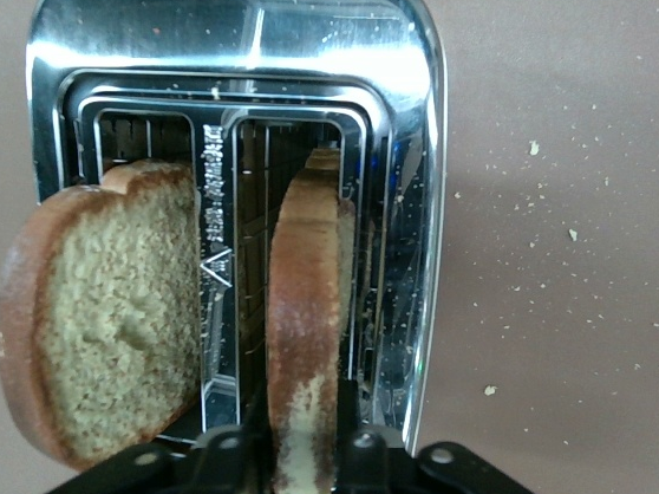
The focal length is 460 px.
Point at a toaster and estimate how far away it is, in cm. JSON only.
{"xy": [222, 59], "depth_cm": 14.4}
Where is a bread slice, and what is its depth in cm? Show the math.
Position in the image: (312, 245)
Edge pixels: (267, 327), (340, 332)
Apparent span = √((340 − 267)² + (332 − 327)²) = 73 px
True span ≈ 1.9 cm
Depth = focal length × true span / apparent span = 460 × 1.9 / 73 = 12.0 cm
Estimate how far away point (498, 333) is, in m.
0.341
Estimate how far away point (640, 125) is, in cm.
29.0
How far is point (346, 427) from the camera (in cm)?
12.8
